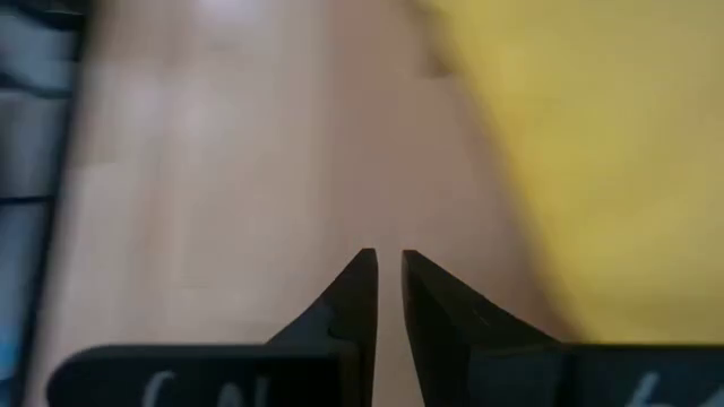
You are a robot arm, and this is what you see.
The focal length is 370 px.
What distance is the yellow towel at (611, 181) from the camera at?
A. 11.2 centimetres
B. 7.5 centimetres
A

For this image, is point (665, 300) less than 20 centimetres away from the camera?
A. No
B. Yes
B

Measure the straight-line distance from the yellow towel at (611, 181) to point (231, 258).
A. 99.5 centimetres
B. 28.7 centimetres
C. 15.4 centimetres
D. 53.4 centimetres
C

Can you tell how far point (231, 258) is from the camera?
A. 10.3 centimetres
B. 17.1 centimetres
B

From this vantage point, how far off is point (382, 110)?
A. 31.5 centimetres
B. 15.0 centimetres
B

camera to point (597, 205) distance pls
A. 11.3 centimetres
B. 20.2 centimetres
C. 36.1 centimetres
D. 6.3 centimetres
A

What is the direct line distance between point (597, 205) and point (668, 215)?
1.8 centimetres.

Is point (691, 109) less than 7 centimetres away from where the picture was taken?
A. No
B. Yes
A

